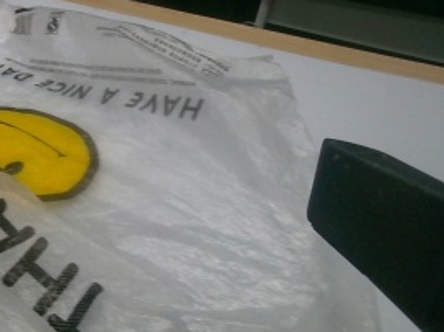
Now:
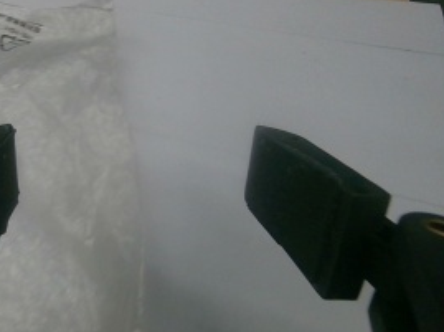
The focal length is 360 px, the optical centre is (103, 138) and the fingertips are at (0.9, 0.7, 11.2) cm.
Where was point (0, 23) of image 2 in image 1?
[203, 61]
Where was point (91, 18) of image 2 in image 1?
[265, 67]
